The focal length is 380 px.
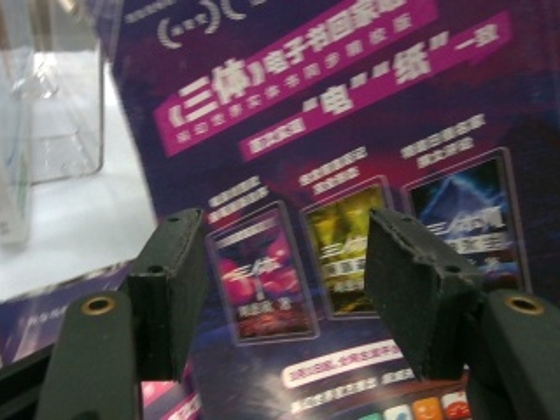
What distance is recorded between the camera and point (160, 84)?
0.176 metres

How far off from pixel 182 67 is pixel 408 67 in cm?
9.8

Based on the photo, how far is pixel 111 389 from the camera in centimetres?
4.7

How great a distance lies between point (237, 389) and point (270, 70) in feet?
0.502

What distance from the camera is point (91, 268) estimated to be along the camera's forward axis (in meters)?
0.224

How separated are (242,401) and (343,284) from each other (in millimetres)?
79

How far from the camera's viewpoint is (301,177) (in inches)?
6.78

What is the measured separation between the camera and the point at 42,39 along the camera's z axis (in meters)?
0.279

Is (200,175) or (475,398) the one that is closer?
(475,398)

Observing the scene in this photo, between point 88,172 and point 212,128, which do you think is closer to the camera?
point 212,128

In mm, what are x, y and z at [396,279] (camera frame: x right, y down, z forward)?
(27, 16, 90)

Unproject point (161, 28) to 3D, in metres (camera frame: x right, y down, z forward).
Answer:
(-0.054, -0.083, 0.170)

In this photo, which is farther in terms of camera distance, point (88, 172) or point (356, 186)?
point (88, 172)

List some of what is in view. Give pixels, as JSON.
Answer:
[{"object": "clear rack", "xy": [60, 112]}]

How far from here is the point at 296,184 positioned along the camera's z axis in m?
0.173

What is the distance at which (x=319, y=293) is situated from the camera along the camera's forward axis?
0.178 m

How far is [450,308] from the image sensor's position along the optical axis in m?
0.074

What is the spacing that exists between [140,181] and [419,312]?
0.246 m
